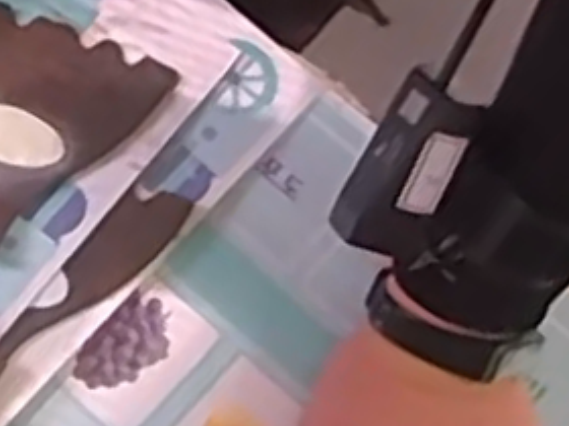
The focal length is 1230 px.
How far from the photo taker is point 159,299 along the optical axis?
0.567 m

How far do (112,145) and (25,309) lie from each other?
0.298 ft

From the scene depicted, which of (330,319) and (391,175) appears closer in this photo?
(391,175)

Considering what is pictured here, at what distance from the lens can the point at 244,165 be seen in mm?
592

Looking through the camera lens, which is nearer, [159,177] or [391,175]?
[391,175]

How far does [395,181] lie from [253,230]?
122mm

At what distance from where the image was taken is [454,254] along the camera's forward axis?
51.2cm

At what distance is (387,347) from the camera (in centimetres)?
55.5

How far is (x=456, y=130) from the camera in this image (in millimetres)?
470

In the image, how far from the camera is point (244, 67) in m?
0.609

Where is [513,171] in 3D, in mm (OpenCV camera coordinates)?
(85, -16, 493)

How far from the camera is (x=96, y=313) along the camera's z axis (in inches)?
21.73

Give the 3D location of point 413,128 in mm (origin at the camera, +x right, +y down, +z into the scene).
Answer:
(47, -31, 475)

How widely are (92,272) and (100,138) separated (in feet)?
0.216

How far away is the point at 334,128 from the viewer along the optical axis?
0.612 metres

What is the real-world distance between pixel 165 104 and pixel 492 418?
204 mm

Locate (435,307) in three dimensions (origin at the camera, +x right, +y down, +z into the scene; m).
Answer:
(0.062, 0.040, 0.542)

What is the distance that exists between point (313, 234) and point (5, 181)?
147 mm

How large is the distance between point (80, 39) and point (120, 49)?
0.067 feet

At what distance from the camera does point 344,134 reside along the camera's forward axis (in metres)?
0.613

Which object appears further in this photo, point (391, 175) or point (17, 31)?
point (17, 31)
